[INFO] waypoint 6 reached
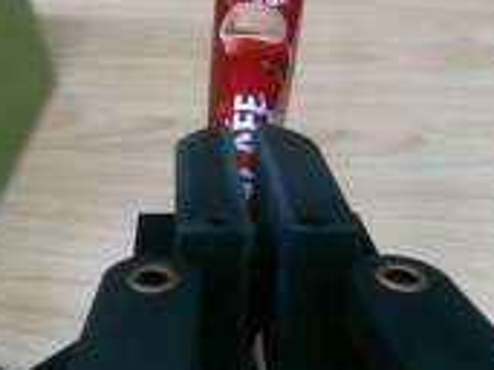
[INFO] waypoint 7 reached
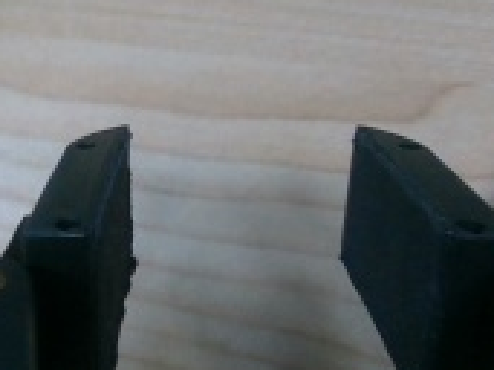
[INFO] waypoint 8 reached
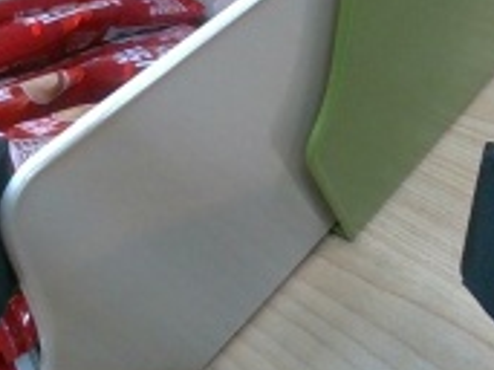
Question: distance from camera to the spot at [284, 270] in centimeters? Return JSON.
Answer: {"answer_cm": 19.4}

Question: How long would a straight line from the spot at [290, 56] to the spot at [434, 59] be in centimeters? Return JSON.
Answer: {"answer_cm": 8.0}

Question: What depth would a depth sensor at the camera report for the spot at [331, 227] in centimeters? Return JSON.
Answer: {"answer_cm": 20.7}

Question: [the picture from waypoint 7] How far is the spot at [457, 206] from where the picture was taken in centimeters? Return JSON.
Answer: {"answer_cm": 7.8}

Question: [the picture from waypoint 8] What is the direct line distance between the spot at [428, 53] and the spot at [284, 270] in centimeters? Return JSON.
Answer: {"answer_cm": 7.6}

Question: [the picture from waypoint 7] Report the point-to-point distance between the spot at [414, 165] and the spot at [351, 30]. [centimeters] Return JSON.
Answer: {"answer_cm": 8.0}

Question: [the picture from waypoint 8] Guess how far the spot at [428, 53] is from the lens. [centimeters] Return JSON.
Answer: {"answer_cm": 18.5}

